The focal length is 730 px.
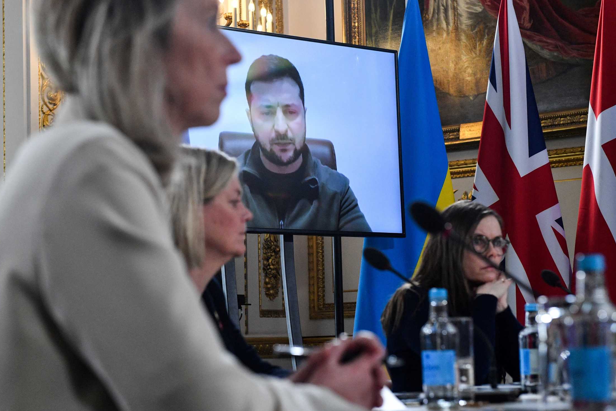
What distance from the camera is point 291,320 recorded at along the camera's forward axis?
346 centimetres

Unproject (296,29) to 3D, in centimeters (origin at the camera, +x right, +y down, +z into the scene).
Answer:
(-9, -133, 553)

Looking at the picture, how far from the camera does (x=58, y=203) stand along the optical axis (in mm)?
738

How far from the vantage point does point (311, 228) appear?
3.42 m

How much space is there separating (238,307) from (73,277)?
4247mm

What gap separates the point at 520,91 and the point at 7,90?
122 inches

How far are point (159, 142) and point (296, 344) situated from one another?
101 inches

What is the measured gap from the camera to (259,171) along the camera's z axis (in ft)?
11.1

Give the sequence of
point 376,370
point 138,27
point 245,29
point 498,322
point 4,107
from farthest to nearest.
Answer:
point 4,107 > point 245,29 > point 498,322 > point 376,370 > point 138,27

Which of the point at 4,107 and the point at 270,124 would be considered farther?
the point at 4,107

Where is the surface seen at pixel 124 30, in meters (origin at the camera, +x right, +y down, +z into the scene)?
(-0.22, -0.21, 0.86)

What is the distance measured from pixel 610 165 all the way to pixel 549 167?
0.40m

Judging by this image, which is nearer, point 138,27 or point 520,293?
point 138,27

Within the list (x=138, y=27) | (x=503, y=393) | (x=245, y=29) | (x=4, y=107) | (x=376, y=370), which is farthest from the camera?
(x=4, y=107)

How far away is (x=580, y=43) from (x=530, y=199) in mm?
1280

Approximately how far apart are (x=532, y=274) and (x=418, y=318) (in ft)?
5.06

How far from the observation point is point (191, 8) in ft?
3.16

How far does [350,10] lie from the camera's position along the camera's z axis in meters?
5.35

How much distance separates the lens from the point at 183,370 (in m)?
0.72

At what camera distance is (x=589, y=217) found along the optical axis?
11.8ft

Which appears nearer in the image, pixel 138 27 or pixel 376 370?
pixel 138 27

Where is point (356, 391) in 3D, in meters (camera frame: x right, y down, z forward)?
(0.07, 0.25, 0.98)

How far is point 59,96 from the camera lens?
461 cm
